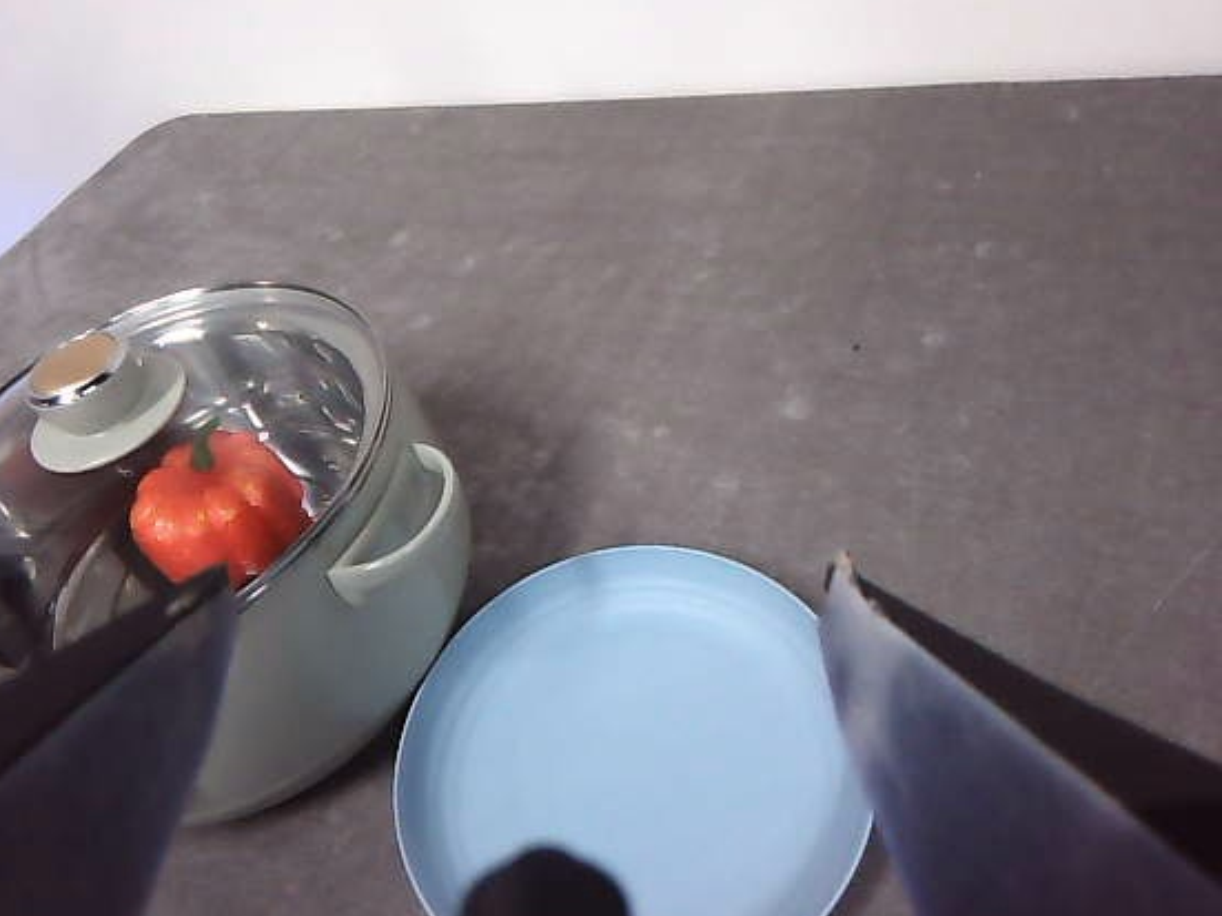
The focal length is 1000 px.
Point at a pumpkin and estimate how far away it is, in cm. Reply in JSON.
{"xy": [218, 504], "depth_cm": 47.0}
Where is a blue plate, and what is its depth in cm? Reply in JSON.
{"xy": [630, 746], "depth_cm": 43.2}
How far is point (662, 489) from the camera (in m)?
0.531
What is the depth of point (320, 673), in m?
0.406
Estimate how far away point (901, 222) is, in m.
0.630
